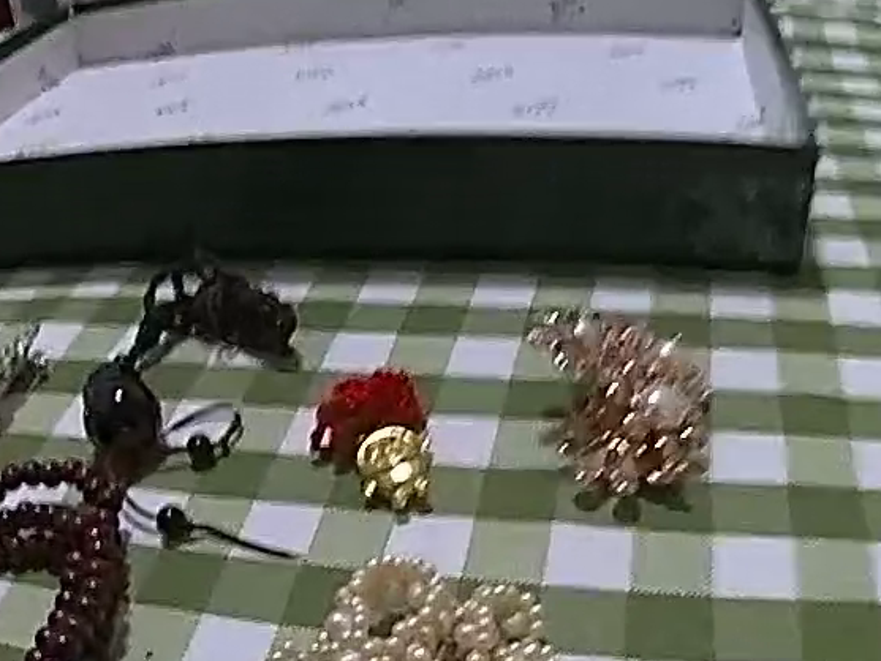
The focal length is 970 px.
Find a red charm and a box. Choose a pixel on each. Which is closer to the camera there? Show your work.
Red charm: at (369, 404), depth ≈ 19.0 cm
Box: at (307, 154), depth ≈ 23.1 cm
Depths: 19.0 < 23.1
Closer to the camera: red charm
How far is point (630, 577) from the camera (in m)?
0.164
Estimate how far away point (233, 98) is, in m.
0.363
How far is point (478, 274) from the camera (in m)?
0.244
